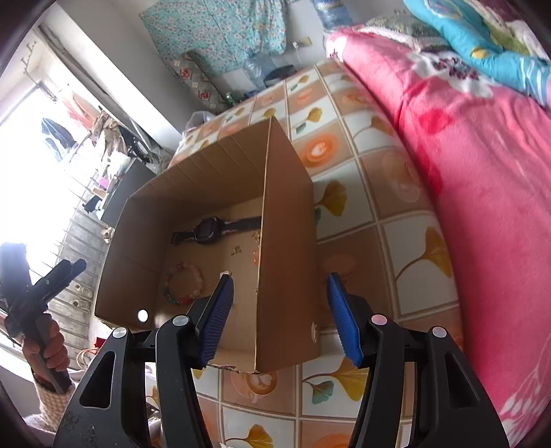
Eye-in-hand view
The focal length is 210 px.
The camera is separated from the spot at pixel 457,296 by 5.1 inches.
Ranking the spot at pixel 239,337 and the spot at pixel 319,374 by depth, the farther comes out as the spot at pixel 239,337.
Relative to the camera, the spot at pixel 291,134 sits at a depth of 14.1 inches.
The spot at pixel 281,304 lies at roughly 5.0 inches from the camera.
The distance separating the spot at pixel 364,301 and the spot at pixel 457,296 is roughly 5.1 inches.
Looking through the camera, the spot at pixel 364,301 is about 3.4 inches away.
